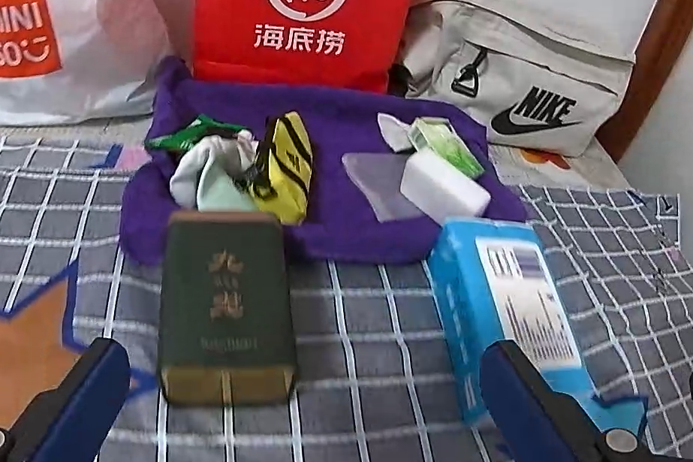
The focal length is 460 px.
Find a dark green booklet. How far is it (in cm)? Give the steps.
Position in the image: (227, 340)
Opposite edges: (161, 308), (290, 308)
Span in pixels = 290 - 161 = 129 px
True span ≈ 7.5 cm
Depth = focal length * true span / span in pixels = 460 * 7.5 / 129 = 26.7 cm
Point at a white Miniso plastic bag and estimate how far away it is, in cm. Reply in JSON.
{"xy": [55, 28], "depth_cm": 33.9}
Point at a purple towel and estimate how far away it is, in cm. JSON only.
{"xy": [339, 228], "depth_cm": 35.9}
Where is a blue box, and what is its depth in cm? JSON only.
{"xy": [489, 276], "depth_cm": 31.6}
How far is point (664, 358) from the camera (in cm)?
34.9
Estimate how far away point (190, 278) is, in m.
0.271
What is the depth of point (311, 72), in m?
0.496
